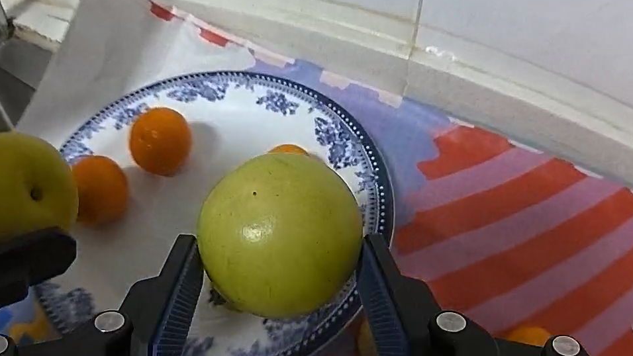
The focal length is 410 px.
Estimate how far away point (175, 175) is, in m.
0.248
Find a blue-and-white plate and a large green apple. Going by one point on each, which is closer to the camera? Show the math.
Blue-and-white plate: at (238, 116), depth ≈ 27.8 cm
Large green apple: at (279, 232), depth ≈ 9.8 cm
Depths: 9.8 < 27.8
Closer: large green apple
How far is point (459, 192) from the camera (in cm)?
23.2
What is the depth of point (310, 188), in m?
0.104
